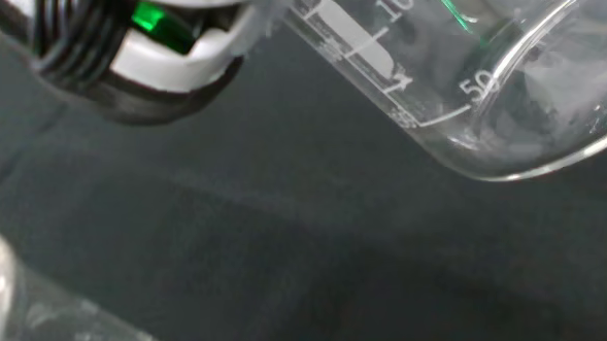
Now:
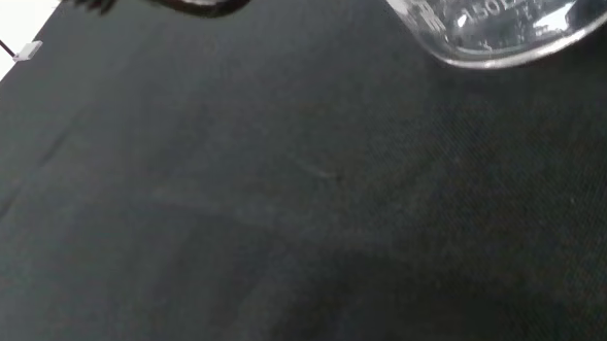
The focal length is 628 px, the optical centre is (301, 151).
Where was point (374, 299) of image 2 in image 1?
[383, 278]
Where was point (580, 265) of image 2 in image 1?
[533, 266]
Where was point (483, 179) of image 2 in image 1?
[467, 199]
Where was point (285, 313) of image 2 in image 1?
[310, 284]
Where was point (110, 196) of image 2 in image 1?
[128, 172]
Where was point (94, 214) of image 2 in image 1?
[112, 187]
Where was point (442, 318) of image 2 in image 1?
[436, 295]
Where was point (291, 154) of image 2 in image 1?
[307, 158]
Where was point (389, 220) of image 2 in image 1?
[394, 222]
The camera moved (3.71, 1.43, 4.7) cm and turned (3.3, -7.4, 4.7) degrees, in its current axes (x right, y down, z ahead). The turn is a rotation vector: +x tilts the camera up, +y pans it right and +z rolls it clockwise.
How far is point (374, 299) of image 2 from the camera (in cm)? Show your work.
Match in image 1: (383, 278)
Lens distortion: small
Corrected for the turn = (383, 278) rotated by (-3.3, 7.4, -4.7) degrees = (481, 309)
Parallax in x = 481 - 374 = 107 px
Pixels from centre = 481 - 301 = 180 px
Depth = (focal length · move right - pixels from centre · move ahead) / parallax = (628 · 3.71 - 180 · 4.7) / 107 = (2329.88 - 846) / 107 = 1483.88 / 107 = 13.9 cm
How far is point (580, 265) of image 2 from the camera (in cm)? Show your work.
Match in image 1: (533, 266)
Lens distortion: small
Corrected for the turn = (533, 266) rotated by (-3.3, 7.4, -4.7) degrees = (645, 288)
Parallax in x = 645 - 580 = 65 px
Pixels from centre = 645 - 301 = 344 px
Depth = (focal length · move right - pixels from centre · move ahead) / parallax = (628 · 3.71 - 344 · 4.7) / 65 = (2329.88 - 1616.8) / 65 = 713.08 / 65 = 11.0 cm
